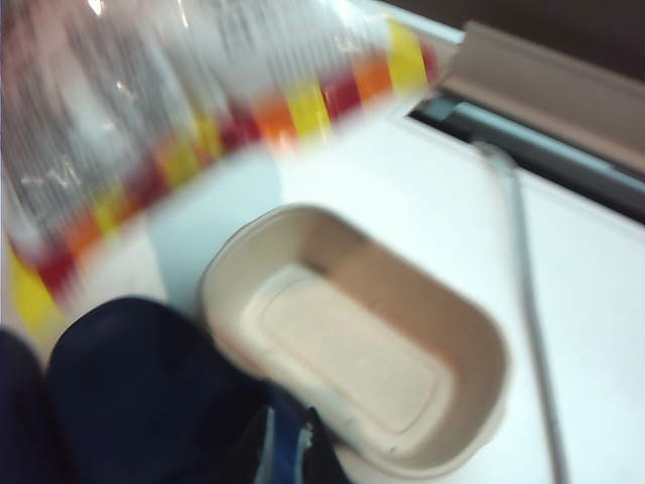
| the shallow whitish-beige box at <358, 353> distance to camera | 30.2 centimeters |
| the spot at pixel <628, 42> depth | 40.7 centimeters |
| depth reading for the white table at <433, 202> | 38.5 centimeters |
